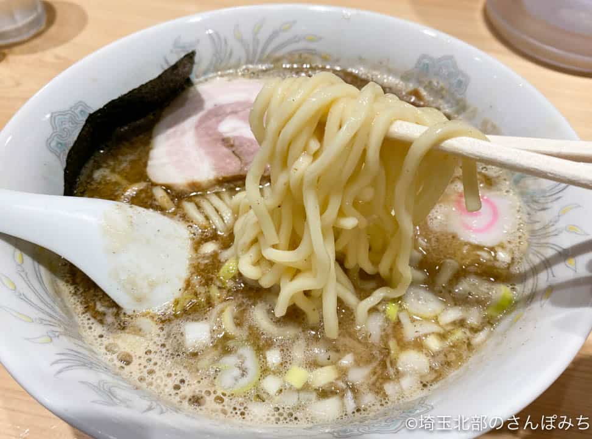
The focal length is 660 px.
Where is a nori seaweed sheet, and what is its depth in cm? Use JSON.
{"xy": [126, 116], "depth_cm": 29.0}
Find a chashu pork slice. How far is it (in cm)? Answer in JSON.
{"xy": [205, 136], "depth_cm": 30.0}
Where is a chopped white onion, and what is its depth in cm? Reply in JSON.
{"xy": [239, 371], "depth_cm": 22.3}
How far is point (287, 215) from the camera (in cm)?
22.6
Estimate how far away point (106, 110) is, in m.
0.273
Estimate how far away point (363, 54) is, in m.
0.307
